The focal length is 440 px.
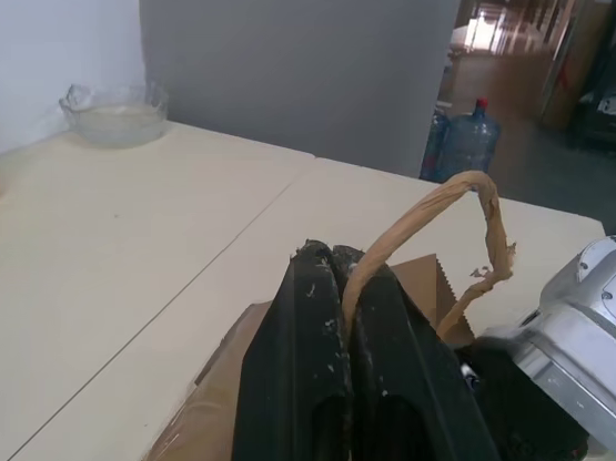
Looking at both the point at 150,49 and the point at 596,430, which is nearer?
the point at 596,430

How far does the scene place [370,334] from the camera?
63mm

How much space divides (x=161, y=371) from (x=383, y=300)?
11.26 inches

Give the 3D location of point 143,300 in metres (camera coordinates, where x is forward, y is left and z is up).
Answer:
(0.370, 0.140, -0.060)

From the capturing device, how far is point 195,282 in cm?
39.6

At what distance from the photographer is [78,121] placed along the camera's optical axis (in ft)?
2.006

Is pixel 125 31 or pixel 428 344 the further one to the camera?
pixel 125 31

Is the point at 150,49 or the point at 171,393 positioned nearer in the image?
the point at 171,393

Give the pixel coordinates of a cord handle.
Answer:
(418, 215)

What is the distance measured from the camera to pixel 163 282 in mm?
393

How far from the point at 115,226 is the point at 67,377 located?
196mm

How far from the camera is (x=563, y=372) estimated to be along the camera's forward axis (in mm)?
141

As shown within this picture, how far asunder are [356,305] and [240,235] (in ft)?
1.323

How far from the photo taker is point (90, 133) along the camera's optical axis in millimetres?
623

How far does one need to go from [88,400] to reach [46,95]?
0.511 metres

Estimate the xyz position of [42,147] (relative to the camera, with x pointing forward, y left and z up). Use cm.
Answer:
(61.1, 38.1, 11.9)

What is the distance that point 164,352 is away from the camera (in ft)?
1.075

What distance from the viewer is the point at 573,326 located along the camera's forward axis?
0.147 metres
